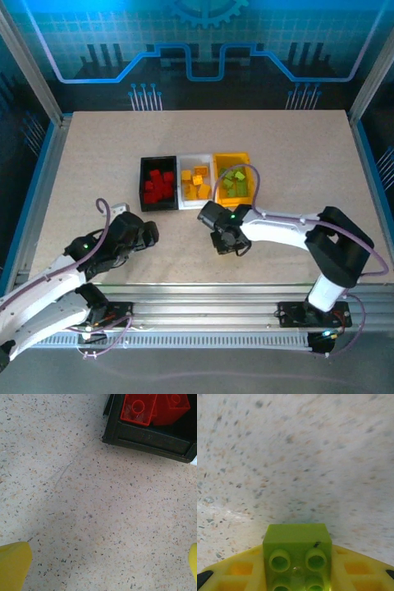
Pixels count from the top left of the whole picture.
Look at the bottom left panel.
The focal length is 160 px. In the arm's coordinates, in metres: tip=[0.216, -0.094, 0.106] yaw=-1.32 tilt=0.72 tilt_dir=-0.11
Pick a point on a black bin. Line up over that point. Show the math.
Black bin: at (147, 438)
Spot straight below the gripper: (85, 537)
Error right in the image ≈ 0.063 m
Error up in the image ≈ 0.112 m
Image right, in the arm's axes = (cos(yaw), sin(yaw)) = (cos(-1.32), sin(-1.32)) = (0.248, -0.969)
Image up, in the arm's axes = (-sin(yaw), cos(yaw)) = (0.969, 0.248)
Move = error right × image right + error up × image up = 0.063 × (0.248, -0.969) + 0.112 × (0.969, 0.248) = (0.124, -0.033) m
Target = tip + move = (0.216, -0.094) + (0.124, -0.033) = (0.340, -0.127) m
Distance to move = √(0.124² + (-0.033)²) = 0.128 m
Lined up to begin with (within 0.02 m)? 0.128 ≥ 0.02, so no
